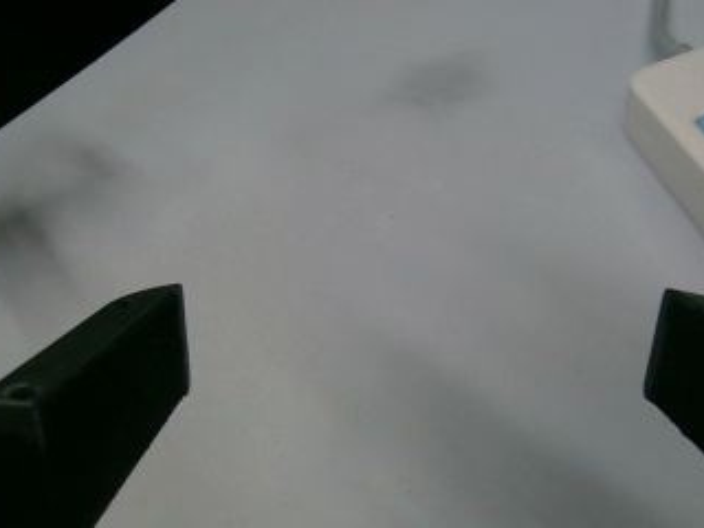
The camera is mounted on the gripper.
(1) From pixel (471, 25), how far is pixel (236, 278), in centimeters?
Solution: Around 23.2 centimeters.
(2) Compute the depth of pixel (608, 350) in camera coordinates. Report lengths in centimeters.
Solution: That's 17.5 centimeters.
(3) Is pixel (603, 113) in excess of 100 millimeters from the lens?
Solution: yes
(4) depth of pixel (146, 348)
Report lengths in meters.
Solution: 0.080 meters, roughly.
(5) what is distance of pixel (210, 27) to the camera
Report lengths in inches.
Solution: It's 18.6 inches away.
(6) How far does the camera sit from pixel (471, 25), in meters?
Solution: 0.323 meters, roughly.
